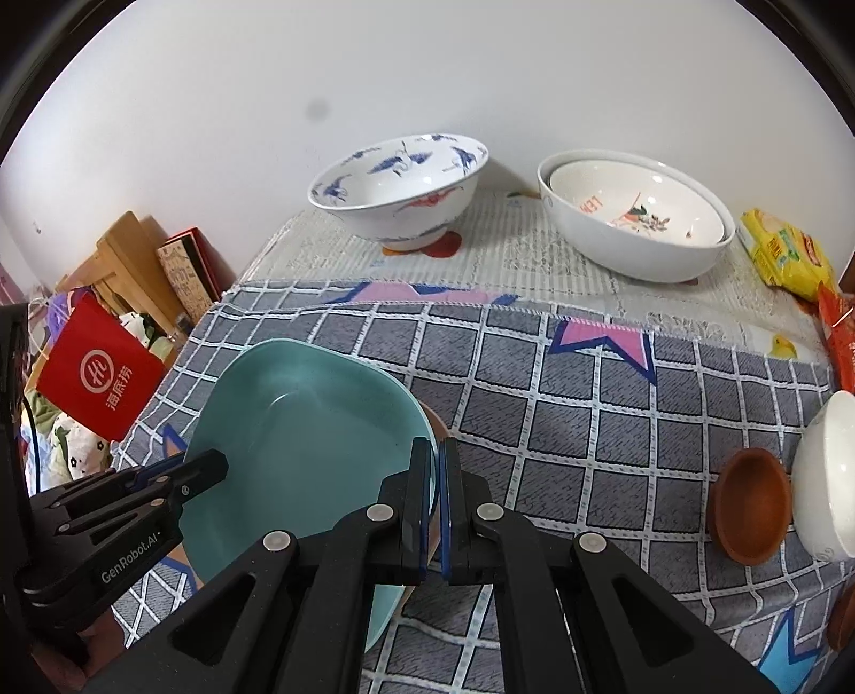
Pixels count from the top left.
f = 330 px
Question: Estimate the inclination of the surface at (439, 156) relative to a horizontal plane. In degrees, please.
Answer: 71

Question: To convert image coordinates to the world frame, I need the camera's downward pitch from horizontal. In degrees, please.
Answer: 50

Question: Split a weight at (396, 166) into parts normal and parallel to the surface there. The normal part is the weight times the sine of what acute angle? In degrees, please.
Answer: 23

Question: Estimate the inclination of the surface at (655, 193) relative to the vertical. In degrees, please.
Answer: 28

